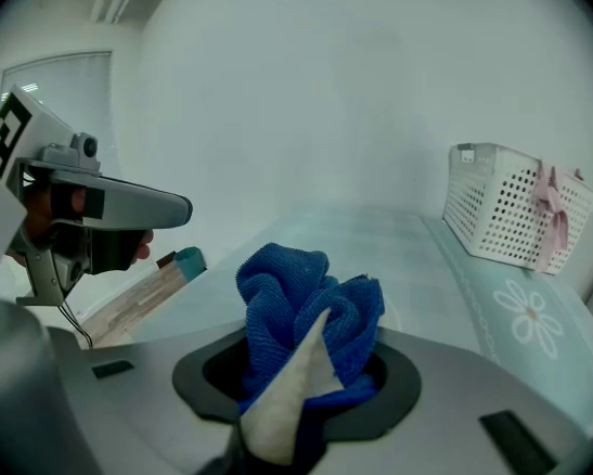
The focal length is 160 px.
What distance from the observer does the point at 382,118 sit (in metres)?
0.378

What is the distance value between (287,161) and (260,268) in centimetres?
55.6

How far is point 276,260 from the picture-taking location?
0.103 m

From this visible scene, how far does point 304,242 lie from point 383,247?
16.0cm

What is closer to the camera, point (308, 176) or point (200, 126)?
point (308, 176)

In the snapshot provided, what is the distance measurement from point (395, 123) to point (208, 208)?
965 mm

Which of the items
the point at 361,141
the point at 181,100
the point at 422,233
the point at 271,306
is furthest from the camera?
the point at 181,100

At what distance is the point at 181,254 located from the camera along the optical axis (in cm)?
122.3

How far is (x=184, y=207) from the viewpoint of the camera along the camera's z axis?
0.343 ft

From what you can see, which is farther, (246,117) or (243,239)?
(243,239)

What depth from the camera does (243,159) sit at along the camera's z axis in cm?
64.8

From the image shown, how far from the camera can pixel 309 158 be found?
533mm

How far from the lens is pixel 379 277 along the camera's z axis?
233mm

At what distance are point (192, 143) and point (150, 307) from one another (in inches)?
47.32

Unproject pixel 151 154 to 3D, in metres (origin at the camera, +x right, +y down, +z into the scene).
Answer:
(-1.198, -0.684, 0.997)

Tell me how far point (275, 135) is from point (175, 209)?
572mm

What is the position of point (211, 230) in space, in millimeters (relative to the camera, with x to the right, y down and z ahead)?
(-533, -44, 964)

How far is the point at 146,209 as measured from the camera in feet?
0.274

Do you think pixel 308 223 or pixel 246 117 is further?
pixel 246 117

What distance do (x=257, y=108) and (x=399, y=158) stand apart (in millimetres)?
535

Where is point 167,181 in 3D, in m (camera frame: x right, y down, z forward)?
(-0.972, -0.421, 1.010)

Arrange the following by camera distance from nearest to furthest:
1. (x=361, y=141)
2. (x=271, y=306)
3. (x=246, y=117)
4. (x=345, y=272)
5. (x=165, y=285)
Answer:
1. (x=271, y=306)
2. (x=345, y=272)
3. (x=361, y=141)
4. (x=246, y=117)
5. (x=165, y=285)

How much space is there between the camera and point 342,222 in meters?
0.416
